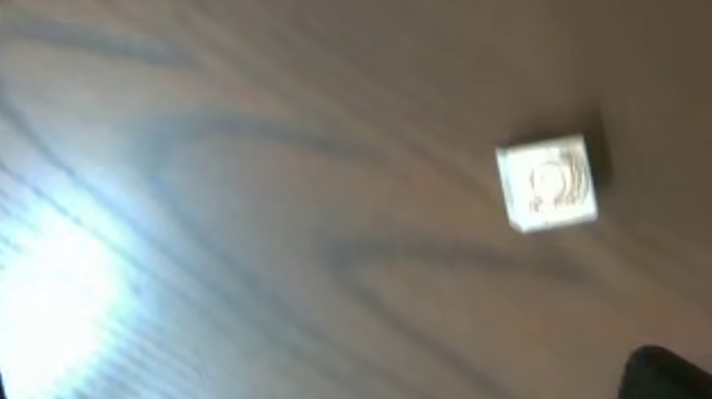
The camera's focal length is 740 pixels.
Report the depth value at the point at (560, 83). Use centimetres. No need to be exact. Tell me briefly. Roughly 32 cm from the viewpoint.
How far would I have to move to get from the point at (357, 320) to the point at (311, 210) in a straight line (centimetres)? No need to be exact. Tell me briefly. Straight line: 5 cm.
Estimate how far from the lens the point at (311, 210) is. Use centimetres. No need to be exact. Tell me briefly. Close to 32 cm.
